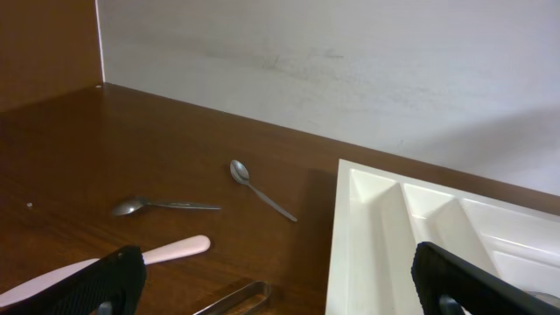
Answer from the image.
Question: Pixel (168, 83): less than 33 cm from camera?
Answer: No.

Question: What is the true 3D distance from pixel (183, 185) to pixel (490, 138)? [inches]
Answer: 21.8

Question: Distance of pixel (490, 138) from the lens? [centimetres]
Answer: 53.2

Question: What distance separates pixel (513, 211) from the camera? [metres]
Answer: 0.390

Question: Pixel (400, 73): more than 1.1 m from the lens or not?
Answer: No.

